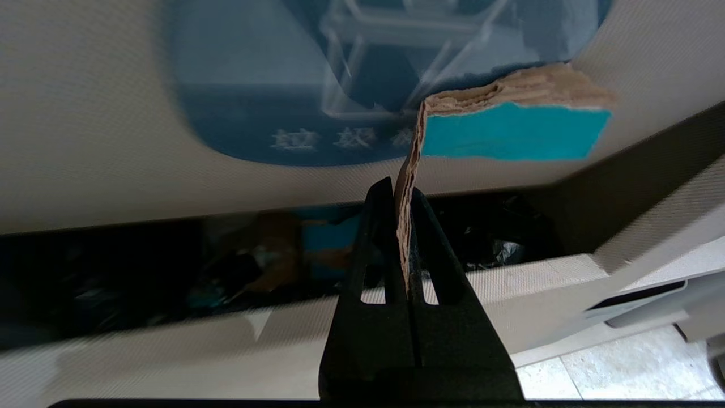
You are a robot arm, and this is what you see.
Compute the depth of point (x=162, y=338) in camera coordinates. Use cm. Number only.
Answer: 14.4
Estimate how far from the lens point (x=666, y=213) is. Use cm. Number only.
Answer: 17.7
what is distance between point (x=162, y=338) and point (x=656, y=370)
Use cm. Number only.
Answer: 104.2
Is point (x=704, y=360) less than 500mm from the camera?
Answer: no
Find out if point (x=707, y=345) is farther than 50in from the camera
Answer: no
